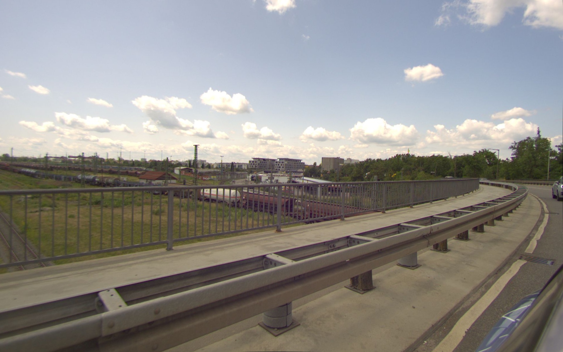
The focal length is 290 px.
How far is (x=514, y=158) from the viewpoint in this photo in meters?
67.5

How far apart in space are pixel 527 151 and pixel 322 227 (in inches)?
2028

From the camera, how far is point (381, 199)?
9210 mm

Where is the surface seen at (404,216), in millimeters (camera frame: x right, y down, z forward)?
(3782, 1261, 8678)

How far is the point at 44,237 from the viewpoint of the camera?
37793mm

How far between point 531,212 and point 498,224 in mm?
4750

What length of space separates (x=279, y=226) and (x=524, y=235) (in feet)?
138

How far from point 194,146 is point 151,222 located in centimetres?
2214

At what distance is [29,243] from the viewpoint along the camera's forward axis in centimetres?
3558

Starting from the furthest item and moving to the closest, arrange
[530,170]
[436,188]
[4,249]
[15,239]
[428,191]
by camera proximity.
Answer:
[530,170]
[15,239]
[4,249]
[436,188]
[428,191]

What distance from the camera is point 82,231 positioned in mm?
40836

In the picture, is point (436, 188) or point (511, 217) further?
point (436, 188)

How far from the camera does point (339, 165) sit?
6399 cm

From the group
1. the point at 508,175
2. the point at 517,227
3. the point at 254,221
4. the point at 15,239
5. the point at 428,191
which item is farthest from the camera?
the point at 508,175

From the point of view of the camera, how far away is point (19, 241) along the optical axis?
36.7 metres

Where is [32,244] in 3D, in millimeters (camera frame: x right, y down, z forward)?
(-29578, 8328, 35169)

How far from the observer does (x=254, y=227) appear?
47091 mm

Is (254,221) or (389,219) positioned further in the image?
(254,221)

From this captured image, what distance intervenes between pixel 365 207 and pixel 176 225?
1693 inches

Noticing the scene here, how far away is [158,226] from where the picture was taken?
45807 mm

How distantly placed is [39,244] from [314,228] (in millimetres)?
35799

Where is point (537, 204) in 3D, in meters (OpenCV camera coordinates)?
(12.64, 1.49, 14.14)

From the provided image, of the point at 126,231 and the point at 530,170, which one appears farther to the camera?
the point at 530,170
